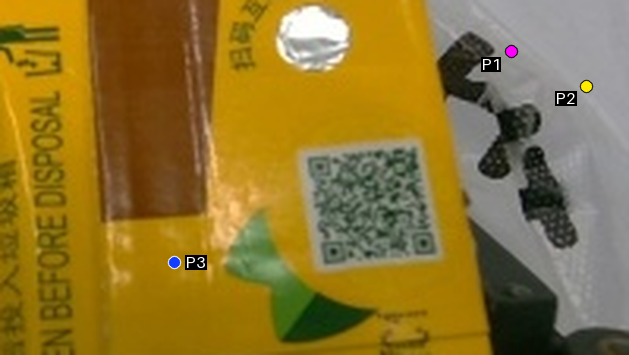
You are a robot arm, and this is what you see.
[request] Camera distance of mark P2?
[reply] About 0.142m.
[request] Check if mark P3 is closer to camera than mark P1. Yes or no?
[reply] Yes
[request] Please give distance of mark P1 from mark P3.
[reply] 0.106m
